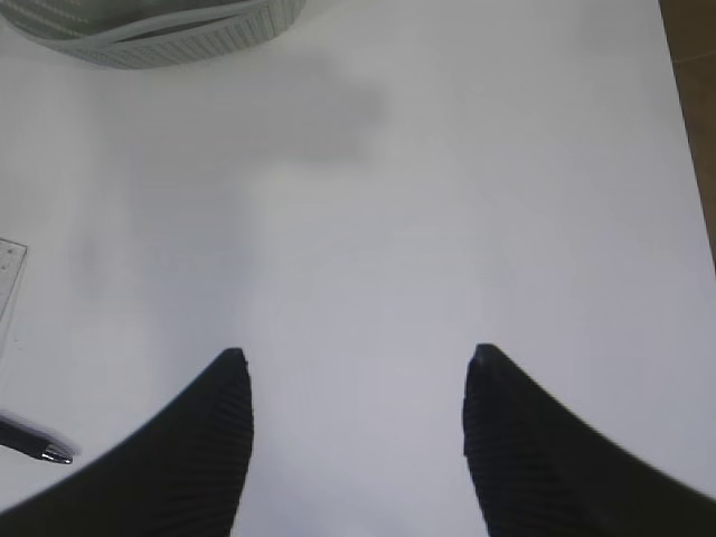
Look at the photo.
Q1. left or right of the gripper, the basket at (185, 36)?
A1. left

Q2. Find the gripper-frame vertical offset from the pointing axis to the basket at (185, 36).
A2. up: 57 mm

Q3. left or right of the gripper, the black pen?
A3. left

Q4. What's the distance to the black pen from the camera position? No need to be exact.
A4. 328 mm

